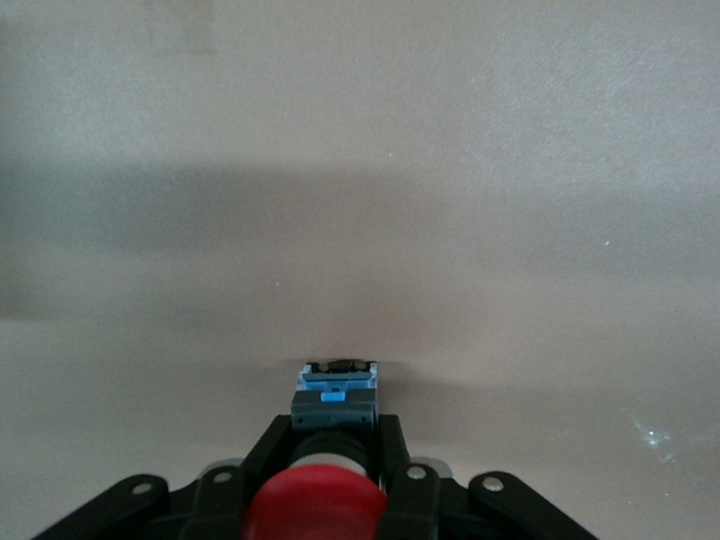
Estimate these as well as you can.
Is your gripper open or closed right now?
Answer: It is closed around an object with a red rounded cap.
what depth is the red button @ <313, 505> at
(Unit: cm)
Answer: Approximately 10.5 cm.
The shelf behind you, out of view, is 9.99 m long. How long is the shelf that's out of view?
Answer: The shelf is 9.99 m long.
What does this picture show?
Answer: Black gripper fingers hold a red-capped push button with a grey and blue block at its far end, above a plain greyish surface.
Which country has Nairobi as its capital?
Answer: Kenya
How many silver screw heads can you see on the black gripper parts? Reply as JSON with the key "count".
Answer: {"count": 4}
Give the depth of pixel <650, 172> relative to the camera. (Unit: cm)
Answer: Approximately 15.4 cm.
